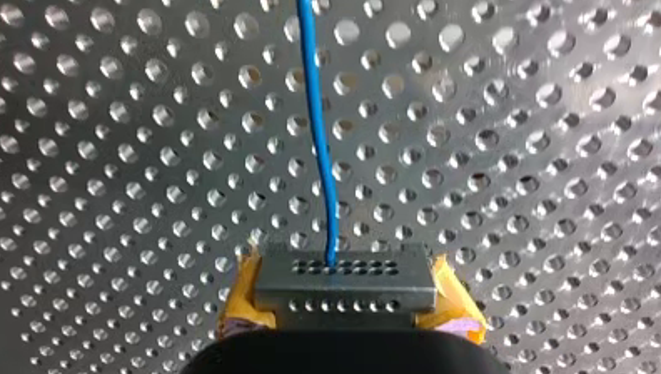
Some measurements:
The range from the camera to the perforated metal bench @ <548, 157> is 20.9 cm.
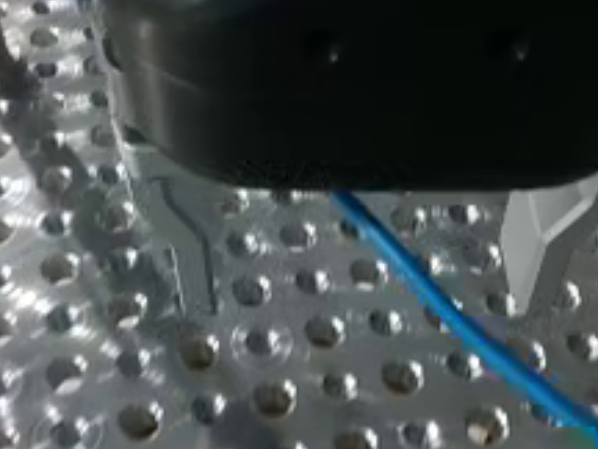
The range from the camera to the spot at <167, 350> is 18.5 cm.
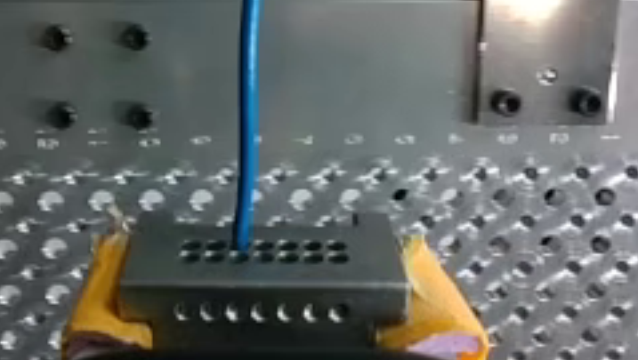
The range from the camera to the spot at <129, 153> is 31.0 cm.
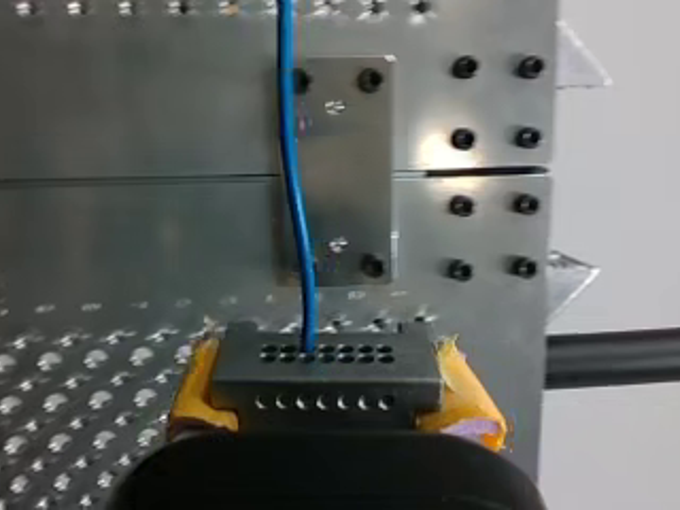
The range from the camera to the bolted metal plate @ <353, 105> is 27.7 cm.
